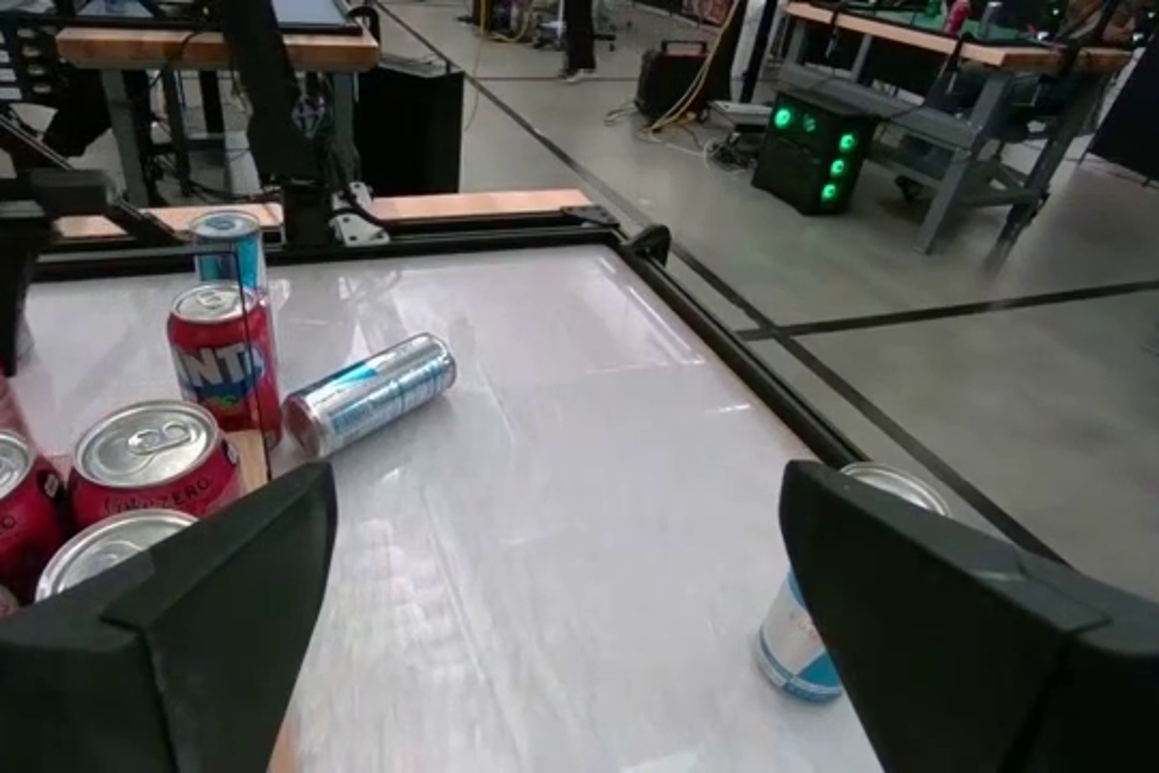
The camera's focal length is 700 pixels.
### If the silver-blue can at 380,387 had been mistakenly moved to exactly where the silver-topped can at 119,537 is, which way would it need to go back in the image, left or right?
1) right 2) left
1

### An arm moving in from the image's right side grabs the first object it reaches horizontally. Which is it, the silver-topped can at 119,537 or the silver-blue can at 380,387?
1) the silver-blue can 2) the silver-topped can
1

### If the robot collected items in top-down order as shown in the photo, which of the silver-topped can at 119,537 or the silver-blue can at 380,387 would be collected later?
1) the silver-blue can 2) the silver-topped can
2

